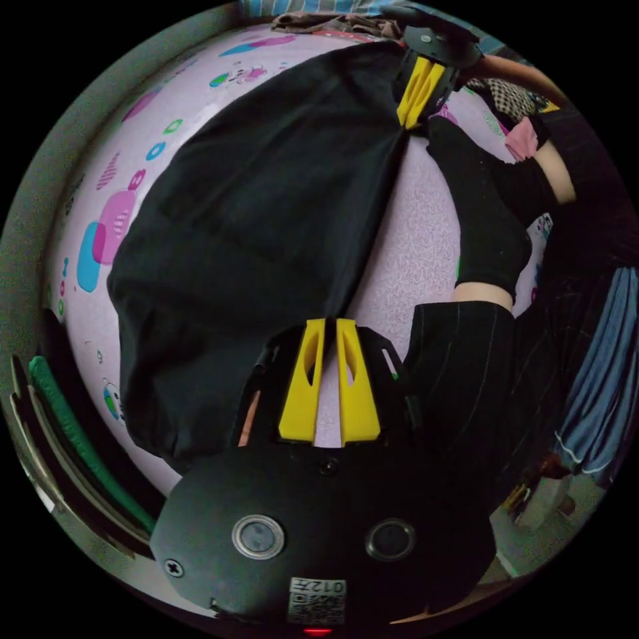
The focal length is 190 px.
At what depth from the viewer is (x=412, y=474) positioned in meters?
0.04

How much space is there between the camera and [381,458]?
0.05 meters

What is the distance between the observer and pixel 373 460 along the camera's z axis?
47 mm

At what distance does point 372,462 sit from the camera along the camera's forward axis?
0.05 meters

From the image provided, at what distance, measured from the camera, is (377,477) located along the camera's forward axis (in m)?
0.04

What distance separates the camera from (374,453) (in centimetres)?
4.9

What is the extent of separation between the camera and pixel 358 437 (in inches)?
2.35

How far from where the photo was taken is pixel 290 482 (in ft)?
0.14
